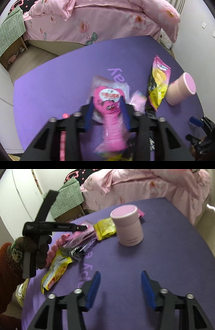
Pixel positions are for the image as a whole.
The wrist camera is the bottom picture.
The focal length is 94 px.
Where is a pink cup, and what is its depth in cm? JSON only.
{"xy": [128, 228], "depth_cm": 15.5}
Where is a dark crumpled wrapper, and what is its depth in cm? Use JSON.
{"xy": [74, 252], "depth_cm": 18.5}
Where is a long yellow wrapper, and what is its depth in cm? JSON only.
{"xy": [56, 269], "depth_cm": 17.5}
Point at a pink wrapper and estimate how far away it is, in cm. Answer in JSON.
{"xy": [81, 236], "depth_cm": 23.5}
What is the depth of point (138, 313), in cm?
9.9
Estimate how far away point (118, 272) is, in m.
0.151
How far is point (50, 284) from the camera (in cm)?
15.4
